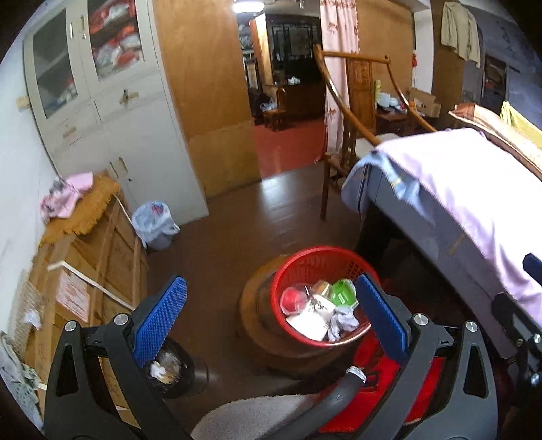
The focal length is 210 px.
- 3D distance between pixel (x=332, y=250) and pixel (x=340, y=103) (m): 0.63
- Euclidean pixel (x=291, y=237)–pixel (x=283, y=138) (m): 1.80
- closer to viewer pixel (x=283, y=138) vs pixel (x=340, y=103): pixel (x=340, y=103)
- pixel (x=272, y=77) distance to camera (m): 2.97
- closer to camera (pixel (x=332, y=250) vs pixel (x=291, y=237)): pixel (x=332, y=250)
- point-to-point distance pixel (x=272, y=77)–pixel (x=237, y=128) (m): 2.29
- front-most of pixel (x=237, y=128), pixel (x=264, y=106): pixel (x=237, y=128)
